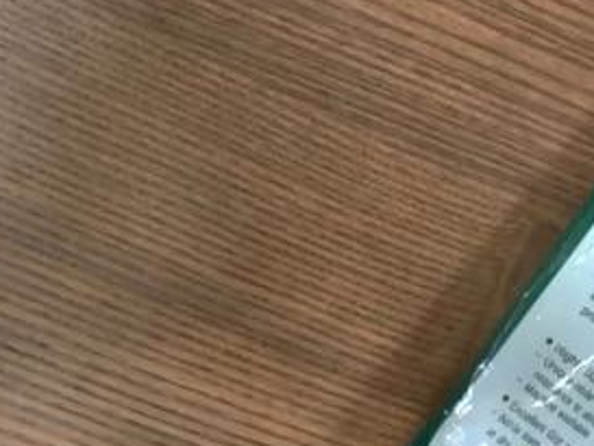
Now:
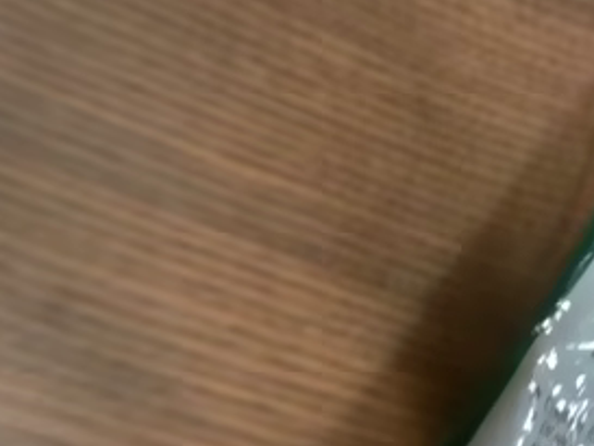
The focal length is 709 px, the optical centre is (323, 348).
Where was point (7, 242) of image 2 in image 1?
[53, 328]
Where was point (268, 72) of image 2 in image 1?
[255, 212]
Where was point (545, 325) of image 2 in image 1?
[454, 408]
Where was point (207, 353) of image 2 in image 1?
[199, 417]
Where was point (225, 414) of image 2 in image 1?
out of view
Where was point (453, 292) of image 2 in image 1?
[389, 378]
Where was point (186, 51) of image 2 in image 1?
[194, 194]
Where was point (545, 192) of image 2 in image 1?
[461, 305]
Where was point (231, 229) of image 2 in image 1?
[222, 325]
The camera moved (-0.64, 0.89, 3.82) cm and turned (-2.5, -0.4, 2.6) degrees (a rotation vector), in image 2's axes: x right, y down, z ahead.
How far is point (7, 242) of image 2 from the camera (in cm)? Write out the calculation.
Match in image 1: (53, 328)
Lens distortion: small
With the camera's turn undone = (53, 328) rotated by (2.5, 0.4, -2.6) degrees = (57, 309)
Shift in y = 309 - 242 = 67 px
Pixels from centre = 309 - 348 = -39 px
Depth = (focal length · move down - pixels from centre · move ahead) / shift = (709 · 0.89 - (-39) · 3.82) / 67 = (631.01 - (-148.98)) / 67 = 779.99 / 67 = 11.6 cm
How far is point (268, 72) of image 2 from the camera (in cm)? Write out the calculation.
Match in image 1: (255, 212)
Lens distortion: small
With the camera's turn undone = (255, 212) rotated by (2.5, 0.4, -2.6) degrees = (253, 183)
Shift in y = 183 - 72 = 111 px
Pixels from centre = 183 - 348 = -165 px
Depth = (focal length · move down - pixels from centre · move ahead) / shift = (709 · 0.89 - (-165) · 3.82) / 111 = (631.01 - (-630.3)) / 111 = 1261.31 / 111 = 11.4 cm
